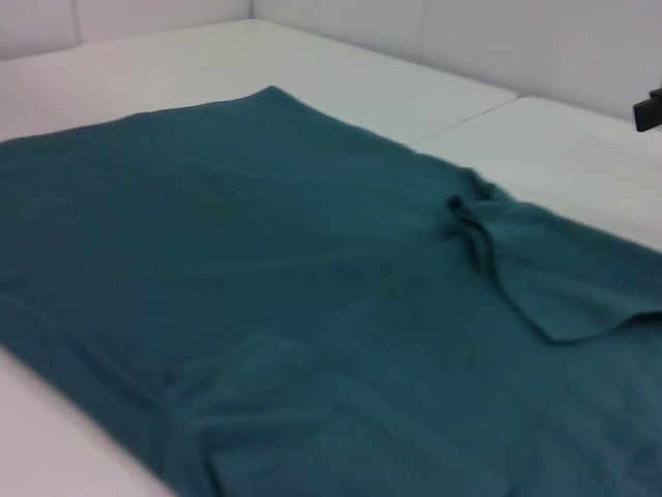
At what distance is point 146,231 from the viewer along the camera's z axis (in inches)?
20.68

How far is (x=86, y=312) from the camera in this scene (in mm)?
431

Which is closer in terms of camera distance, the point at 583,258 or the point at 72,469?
the point at 72,469

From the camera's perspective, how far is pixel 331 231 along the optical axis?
1.791ft

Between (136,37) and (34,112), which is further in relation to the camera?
(136,37)

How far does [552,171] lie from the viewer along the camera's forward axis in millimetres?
699

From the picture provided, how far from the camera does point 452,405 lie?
376 mm

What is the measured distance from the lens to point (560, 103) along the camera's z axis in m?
0.928

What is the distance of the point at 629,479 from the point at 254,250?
0.305m

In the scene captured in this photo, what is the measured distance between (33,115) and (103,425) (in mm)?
504

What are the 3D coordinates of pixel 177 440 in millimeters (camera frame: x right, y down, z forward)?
(-79, 102, 343)

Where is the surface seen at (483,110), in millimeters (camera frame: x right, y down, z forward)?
(217, -194, 864)

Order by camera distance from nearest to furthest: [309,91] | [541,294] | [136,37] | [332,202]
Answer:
[541,294]
[332,202]
[309,91]
[136,37]

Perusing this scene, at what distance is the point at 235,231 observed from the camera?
535 millimetres

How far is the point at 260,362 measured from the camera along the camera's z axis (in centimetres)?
39.9

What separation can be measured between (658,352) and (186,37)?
2.969ft

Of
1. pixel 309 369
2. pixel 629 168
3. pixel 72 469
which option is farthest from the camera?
pixel 629 168

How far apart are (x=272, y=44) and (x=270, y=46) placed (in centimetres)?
1.0

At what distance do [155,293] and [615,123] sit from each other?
678mm

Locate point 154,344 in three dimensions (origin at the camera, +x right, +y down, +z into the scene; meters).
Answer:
(-0.109, 0.059, 0.408)

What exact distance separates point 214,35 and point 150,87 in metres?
0.308

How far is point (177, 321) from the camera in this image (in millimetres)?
429
